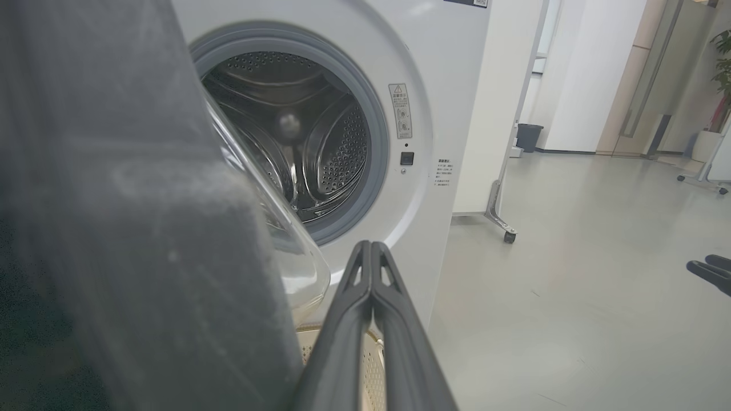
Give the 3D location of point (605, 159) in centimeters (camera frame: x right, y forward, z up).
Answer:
(278.9, 317.5, 74.2)

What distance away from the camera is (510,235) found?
47.03 inches

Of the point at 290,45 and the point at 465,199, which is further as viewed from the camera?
the point at 465,199

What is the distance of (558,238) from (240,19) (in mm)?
1432

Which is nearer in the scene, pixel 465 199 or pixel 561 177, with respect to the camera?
pixel 465 199

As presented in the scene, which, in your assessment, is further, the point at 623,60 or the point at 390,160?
the point at 623,60

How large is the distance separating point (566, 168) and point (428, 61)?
9.318 ft

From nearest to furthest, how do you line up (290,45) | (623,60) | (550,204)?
(290,45), (550,204), (623,60)

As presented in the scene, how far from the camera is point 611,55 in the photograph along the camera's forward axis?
2.649 meters

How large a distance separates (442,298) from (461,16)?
0.706 m

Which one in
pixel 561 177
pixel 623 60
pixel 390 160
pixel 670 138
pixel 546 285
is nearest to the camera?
pixel 390 160

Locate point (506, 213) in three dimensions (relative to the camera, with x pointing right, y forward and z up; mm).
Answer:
(746, 1486, 49)

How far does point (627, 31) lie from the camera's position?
8.393ft

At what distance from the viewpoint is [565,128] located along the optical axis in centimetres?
296.8

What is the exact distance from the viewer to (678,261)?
1.154 metres

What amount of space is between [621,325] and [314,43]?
106.4 cm

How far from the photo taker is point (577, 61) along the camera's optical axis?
8.687 feet

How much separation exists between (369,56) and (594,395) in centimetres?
81.6

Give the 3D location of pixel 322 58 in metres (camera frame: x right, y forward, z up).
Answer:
(-0.058, 0.364, 0.217)

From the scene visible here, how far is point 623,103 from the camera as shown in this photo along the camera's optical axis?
2.895 meters

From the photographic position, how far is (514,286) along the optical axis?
3.036 ft

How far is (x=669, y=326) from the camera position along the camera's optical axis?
31.13 inches

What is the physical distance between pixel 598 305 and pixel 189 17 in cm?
120.5
